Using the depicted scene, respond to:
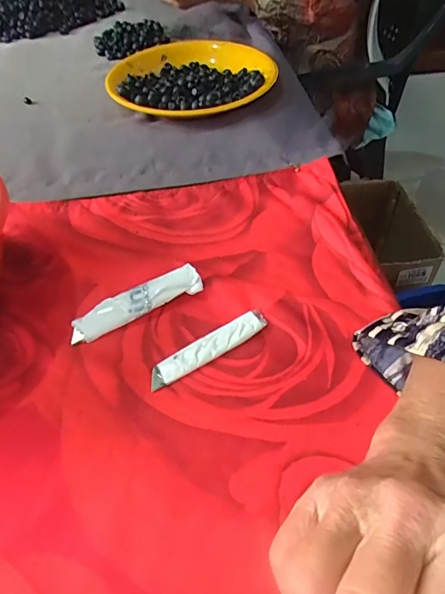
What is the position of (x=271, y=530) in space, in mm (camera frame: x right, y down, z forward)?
(31, 145, 256)

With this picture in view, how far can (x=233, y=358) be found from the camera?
335 mm

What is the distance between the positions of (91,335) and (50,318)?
0.152 ft

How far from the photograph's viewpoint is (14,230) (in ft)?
1.423

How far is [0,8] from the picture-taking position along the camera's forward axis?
0.799 m

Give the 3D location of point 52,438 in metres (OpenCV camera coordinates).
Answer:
(-0.122, 0.102, 0.294)

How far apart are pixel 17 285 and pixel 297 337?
0.266 meters

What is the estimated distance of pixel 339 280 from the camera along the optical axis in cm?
38.0

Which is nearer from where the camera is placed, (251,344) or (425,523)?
(425,523)

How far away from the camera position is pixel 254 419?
30.0cm

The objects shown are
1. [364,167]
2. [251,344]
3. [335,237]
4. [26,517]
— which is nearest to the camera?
[26,517]

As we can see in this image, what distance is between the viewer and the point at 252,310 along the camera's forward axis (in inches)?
14.09

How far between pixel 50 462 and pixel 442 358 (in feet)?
0.886

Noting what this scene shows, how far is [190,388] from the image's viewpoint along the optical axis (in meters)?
0.318

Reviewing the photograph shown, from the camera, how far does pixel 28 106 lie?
0.623 metres

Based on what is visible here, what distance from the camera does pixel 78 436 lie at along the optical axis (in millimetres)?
295

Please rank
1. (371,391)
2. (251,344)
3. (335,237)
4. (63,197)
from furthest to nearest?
(63,197)
(335,237)
(251,344)
(371,391)

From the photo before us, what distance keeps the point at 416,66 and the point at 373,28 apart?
3.571 feet

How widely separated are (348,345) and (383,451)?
12.6cm

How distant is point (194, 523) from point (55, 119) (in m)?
0.564

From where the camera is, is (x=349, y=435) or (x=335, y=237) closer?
(x=349, y=435)

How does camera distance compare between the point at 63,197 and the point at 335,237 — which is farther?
the point at 63,197

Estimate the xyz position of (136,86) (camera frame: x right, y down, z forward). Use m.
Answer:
(-0.124, -0.304, 0.595)
